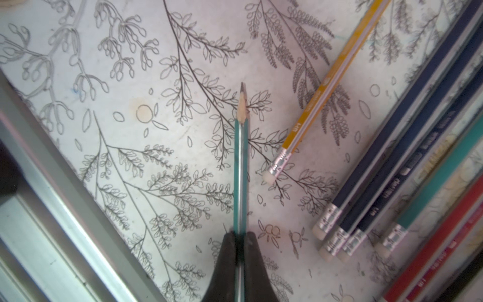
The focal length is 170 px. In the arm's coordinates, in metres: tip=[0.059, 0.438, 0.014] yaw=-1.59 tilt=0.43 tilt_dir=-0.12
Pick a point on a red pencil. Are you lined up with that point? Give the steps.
Red pencil: at (421, 256)
Going straight down, the gripper lands at: (239, 240)
Error right in the image ≈ 0.110 m
Error up in the image ≈ -0.009 m
Image right, in the arm's axes = (cos(yaw), sin(yaw)) = (cos(-1.59), sin(-1.59)) = (-0.019, -1.000)
Image up, in the arm's axes = (-sin(yaw), cos(yaw)) = (1.000, -0.019)
Move = error right × image right + error up × image up = 0.110 × (-0.019, -1.000) + (-0.009) × (1.000, -0.019) = (-0.011, -0.110) m
Target = tip + move = (0.059, 0.438) + (-0.011, -0.110) = (0.048, 0.328) m
Distance to move = √((-0.011)² + (-0.110)²) = 0.111 m
Lined up (within 0.02 m)? 0.111 ≥ 0.02, so no
